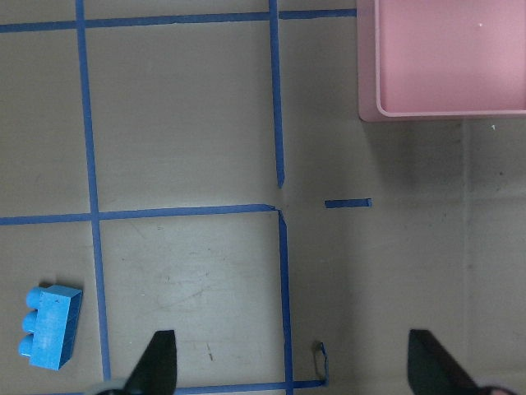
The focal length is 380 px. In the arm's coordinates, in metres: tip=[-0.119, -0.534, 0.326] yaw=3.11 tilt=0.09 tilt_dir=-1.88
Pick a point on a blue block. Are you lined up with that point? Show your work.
Blue block: at (50, 326)
Where the gripper would land: (270, 237)
Error right in the picture ~ -0.272 m
Error up in the picture ~ -0.102 m
Picture right, in the arm's axes = (cos(yaw), sin(yaw)) = (cos(3.11), sin(3.11)) = (-1.000, 0.032)
Picture up, in the arm's axes = (-sin(yaw), cos(yaw)) = (-0.032, -1.000)
Move = error right * picture right + error up * picture up = -0.272 * (-1.000, 0.032) + (-0.102) * (-0.032, -1.000) = (0.275, 0.093) m
Goal = tip + move = (-0.119, -0.534) + (0.275, 0.093) = (0.156, -0.441) m
Distance to move = sqrt(0.275**2 + 0.093**2) = 0.290 m
Lined up (within 0.02 m)? 0.290 >= 0.02, so no
